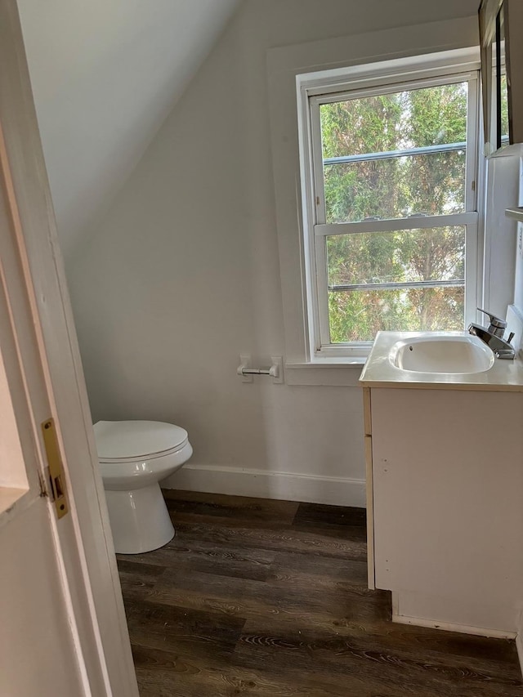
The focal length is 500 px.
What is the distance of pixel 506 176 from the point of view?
1.82m

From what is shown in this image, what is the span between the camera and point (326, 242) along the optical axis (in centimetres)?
219

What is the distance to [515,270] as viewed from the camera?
6.11ft

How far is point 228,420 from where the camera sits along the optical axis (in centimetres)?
243

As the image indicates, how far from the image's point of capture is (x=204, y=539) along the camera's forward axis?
216 cm

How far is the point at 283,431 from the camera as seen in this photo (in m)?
2.35

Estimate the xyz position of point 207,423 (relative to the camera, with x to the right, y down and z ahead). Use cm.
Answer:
(-26, 37, 247)

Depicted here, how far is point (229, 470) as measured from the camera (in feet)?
8.16

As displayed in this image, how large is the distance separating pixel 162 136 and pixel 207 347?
0.95m

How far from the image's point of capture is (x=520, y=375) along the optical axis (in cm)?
143

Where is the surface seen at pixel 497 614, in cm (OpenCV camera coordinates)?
(74, 83, 157)

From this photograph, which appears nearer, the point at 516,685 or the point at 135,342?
the point at 516,685

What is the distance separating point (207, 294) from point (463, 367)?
1.13 m

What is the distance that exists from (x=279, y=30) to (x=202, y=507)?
207 cm

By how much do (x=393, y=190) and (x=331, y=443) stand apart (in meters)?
1.13

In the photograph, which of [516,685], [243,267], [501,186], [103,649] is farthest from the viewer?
[243,267]

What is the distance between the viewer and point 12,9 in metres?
0.62

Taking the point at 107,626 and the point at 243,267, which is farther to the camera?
the point at 243,267

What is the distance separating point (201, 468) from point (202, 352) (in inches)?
23.9

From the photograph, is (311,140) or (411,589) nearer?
(411,589)

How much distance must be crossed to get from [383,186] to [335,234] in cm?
27

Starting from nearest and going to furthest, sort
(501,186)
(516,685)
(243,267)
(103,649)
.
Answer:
(103,649) → (516,685) → (501,186) → (243,267)

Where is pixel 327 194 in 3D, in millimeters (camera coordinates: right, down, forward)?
(282, -663, 2154)
